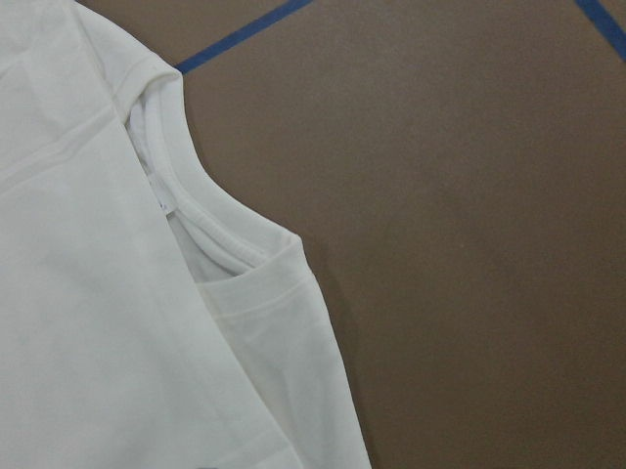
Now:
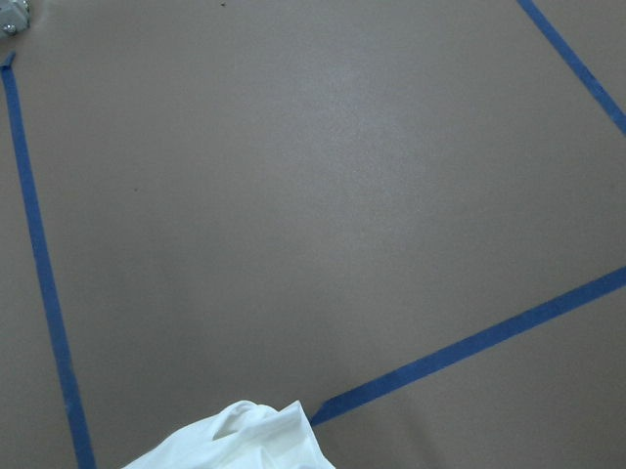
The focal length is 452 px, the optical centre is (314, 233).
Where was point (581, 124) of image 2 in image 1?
out of view
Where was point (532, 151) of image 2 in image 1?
out of view
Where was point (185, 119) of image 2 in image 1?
out of view
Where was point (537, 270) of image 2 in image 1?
out of view
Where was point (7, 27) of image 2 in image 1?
out of view
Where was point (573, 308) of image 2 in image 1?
out of view
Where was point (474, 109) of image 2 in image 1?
out of view
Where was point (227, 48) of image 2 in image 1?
out of view
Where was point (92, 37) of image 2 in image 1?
out of view
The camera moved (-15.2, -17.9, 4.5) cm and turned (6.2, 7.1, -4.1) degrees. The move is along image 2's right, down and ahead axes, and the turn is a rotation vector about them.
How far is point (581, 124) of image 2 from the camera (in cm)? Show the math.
Match in image 1: out of view, so can't triangulate
Estimated depth ~ 30.5 cm
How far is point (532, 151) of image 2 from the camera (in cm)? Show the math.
Match in image 1: out of view, so can't triangulate
Estimated depth ~ 30.2 cm
